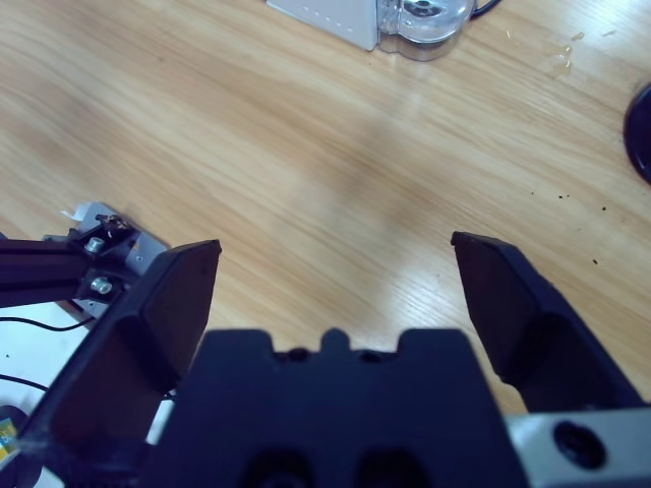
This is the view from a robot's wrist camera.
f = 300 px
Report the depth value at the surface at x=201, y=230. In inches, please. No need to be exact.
roughly 12 in
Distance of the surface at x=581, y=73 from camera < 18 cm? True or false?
false
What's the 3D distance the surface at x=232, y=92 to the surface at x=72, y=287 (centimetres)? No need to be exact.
roughly 24 cm
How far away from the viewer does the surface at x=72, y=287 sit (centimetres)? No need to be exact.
roughly 28 cm
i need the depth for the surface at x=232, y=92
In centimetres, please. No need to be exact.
roughly 31 cm
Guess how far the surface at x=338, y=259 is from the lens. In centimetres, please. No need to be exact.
roughly 29 cm
